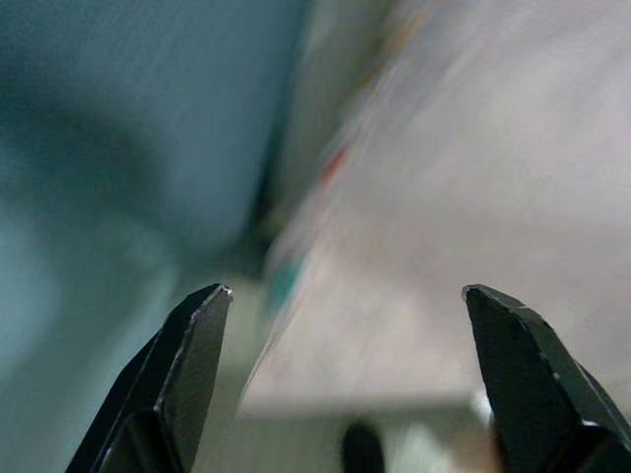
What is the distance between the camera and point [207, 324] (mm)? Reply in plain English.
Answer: In camera coordinates, point [207, 324] has a depth of 94 millimeters.
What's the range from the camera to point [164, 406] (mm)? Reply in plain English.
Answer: The distance between the lens and point [164, 406] is 67 millimeters.
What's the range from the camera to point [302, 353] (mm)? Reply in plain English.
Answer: The image puts point [302, 353] at a depth of 217 millimeters.
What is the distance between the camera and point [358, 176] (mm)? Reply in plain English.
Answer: Seen from the camera, point [358, 176] lies at a depth of 204 millimeters.
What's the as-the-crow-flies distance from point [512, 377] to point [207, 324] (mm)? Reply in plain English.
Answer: From point [512, 377] to point [207, 324] it is 69 millimeters.
